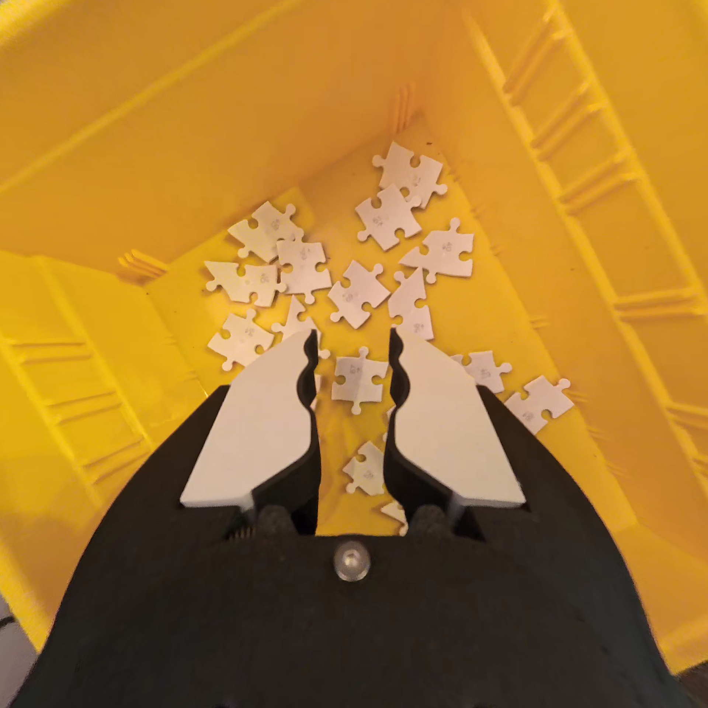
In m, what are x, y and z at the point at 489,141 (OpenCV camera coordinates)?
(0.059, -0.093, 0.130)

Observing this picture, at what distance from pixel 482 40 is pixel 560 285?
10.0 cm

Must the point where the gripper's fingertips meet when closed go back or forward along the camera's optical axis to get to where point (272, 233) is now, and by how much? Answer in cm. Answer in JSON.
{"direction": "forward", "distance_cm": 2.2}

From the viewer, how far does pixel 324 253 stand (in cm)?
16.6

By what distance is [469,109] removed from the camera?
0.131 metres

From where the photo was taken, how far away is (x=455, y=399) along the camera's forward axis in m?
0.087

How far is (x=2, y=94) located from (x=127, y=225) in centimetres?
5.9

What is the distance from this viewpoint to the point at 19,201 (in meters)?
0.100

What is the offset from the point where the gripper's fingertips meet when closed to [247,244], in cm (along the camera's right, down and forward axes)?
(-6.0, -5.1, 2.3)

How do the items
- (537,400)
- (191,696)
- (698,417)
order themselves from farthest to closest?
(537,400) → (698,417) → (191,696)

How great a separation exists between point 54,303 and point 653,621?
293 mm

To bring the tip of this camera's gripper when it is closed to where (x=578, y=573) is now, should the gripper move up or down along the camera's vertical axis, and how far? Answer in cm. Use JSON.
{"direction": "down", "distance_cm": 4.8}

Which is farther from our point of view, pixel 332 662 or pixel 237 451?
pixel 237 451

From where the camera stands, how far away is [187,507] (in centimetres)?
6.0

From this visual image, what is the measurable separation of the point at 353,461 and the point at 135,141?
0.170 metres

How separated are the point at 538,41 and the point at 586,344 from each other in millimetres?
116

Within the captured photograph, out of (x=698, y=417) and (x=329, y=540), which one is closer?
(x=329, y=540)

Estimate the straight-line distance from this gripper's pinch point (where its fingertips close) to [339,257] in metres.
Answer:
0.051

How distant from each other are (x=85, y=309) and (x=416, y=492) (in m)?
0.156

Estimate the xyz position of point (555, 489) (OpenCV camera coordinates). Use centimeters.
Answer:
(4.3, 2.9, 6.4)

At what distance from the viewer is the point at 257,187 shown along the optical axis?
153 millimetres

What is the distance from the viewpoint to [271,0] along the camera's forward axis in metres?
0.086

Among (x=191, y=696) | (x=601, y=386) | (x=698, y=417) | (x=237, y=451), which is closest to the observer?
(x=191, y=696)

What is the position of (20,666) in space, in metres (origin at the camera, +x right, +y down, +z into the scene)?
(-0.227, 0.213, 0.203)

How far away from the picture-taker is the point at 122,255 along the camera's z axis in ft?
0.479

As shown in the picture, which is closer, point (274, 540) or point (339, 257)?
point (274, 540)

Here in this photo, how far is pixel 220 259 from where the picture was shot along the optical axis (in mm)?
169
